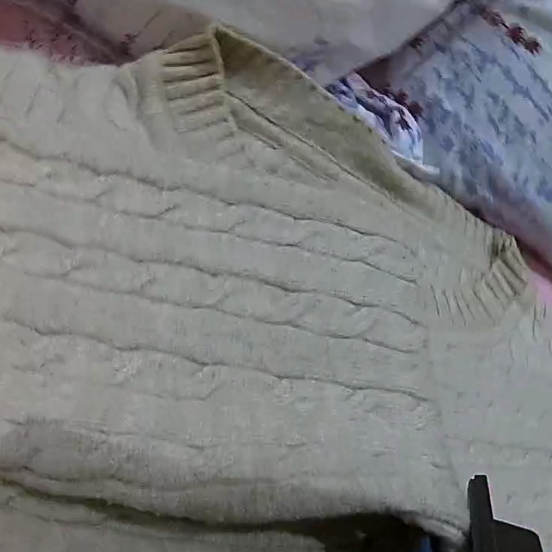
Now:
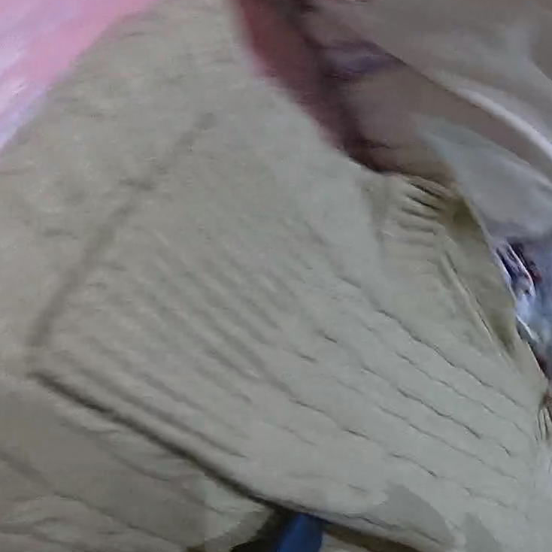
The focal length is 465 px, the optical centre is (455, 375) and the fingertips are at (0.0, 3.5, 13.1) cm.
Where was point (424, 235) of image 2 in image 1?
[205, 96]
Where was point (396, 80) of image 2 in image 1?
out of view
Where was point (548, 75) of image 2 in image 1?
out of view
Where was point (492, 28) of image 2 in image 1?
out of view
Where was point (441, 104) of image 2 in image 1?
out of view
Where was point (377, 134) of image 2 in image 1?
[121, 30]
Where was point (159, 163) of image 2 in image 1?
out of view
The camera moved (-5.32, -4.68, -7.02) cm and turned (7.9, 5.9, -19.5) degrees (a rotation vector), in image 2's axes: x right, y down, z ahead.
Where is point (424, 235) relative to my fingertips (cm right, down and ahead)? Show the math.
Match in image 1: (205, 96)
Lens distortion: too large to triangulate
Estimated depth ≈ 20.3 cm
Right of the camera ≈ -1.4 cm
Down from the camera ≈ -6.3 cm
From the fingertips = (right, down, depth) - fingertips = (-1.4, -6.3, 20.3) - (0.0, 3.5, 13.1) = (-1.4, -9.8, 7.2) cm
Is that point where the fingertips would close? no
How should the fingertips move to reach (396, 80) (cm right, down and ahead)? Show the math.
Match in image 1: out of view, so can't triangulate
Estimated depth ≈ 15.5 cm
Right of the camera ≈ -2.3 cm
Down from the camera ≈ -11.6 cm
From the fingertips = (right, down, depth) - fingertips = (-2.3, -11.6, 15.5) - (0.0, 3.5, 13.1) = (-2.3, -15.1, 2.4) cm
Is that point where the fingertips would close? no
